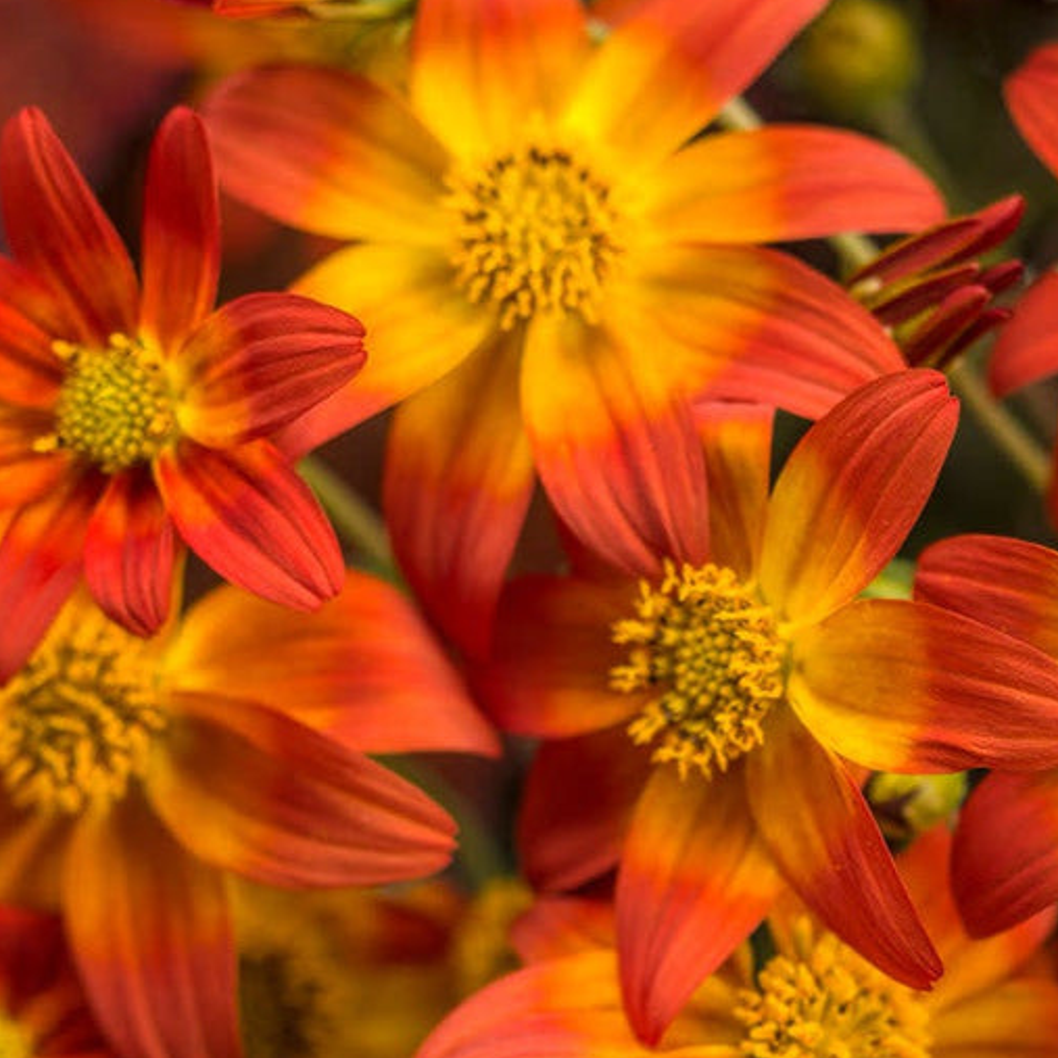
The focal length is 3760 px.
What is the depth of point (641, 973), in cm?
19.6
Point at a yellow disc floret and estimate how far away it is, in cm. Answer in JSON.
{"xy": [700, 666], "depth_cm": 20.0}
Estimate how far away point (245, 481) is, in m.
0.20
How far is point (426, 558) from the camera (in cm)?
20.4
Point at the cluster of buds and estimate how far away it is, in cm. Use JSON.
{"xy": [942, 284], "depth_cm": 19.9}
